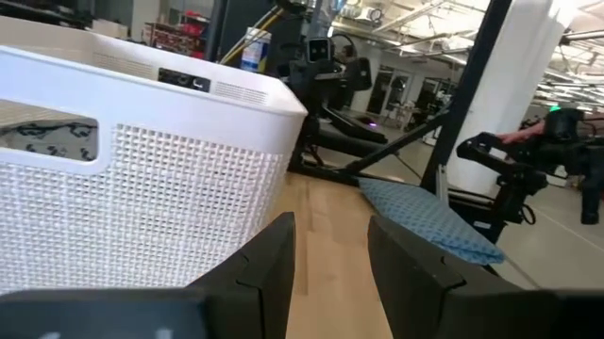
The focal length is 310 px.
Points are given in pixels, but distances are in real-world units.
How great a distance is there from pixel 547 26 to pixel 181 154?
389.8 cm

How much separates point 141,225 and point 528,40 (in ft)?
12.459

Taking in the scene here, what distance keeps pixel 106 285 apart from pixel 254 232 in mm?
109

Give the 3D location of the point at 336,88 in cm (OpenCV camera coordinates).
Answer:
(6.3, -16.8, 60.8)

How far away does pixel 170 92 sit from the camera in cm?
15.7

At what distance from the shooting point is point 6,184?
0.169 meters

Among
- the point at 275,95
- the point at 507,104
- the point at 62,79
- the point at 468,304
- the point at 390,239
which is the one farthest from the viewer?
the point at 507,104

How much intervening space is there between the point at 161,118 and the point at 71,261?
0.121m

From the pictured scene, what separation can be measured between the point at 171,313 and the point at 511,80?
3733mm

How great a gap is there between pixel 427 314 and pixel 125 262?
7.98 inches

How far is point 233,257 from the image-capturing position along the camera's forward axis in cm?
7.1

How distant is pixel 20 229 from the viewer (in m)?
0.182

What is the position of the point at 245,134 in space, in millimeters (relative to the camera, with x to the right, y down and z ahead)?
(-33, -22, 172)

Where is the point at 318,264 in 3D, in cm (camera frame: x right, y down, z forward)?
(2.0, 13.4, 45.2)

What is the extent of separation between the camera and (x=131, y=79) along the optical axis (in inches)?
6.01

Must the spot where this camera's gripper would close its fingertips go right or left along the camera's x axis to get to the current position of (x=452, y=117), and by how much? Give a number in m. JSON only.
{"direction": "right", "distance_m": 0.370}

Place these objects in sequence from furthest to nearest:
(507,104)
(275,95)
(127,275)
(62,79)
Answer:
(507,104) > (275,95) > (127,275) > (62,79)

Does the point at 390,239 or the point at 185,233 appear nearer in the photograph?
the point at 390,239

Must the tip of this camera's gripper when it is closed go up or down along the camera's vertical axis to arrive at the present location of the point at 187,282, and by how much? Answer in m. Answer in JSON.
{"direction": "down", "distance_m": 0.059}

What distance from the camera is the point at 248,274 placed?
6.3 cm

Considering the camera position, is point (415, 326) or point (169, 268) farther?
point (169, 268)

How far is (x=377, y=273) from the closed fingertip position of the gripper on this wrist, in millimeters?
23

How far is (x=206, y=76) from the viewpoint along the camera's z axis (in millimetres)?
486

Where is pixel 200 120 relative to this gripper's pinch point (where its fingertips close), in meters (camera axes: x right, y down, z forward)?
(-0.066, -0.048, 0.055)

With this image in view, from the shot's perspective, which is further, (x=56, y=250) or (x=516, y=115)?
(x=516, y=115)

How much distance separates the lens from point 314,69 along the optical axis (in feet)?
1.819

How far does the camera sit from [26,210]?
0.582 ft
